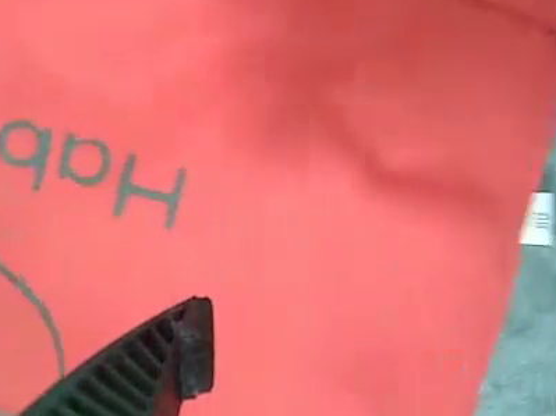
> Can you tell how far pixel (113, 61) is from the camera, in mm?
Around 176 millimetres
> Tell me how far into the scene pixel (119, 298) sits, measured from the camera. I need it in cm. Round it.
Around 19 centimetres
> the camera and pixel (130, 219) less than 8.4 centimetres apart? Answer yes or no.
No
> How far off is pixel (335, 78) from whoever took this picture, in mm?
Around 172 millimetres
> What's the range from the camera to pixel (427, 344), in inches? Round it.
Around 8 inches
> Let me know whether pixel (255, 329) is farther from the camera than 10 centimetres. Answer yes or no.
Yes
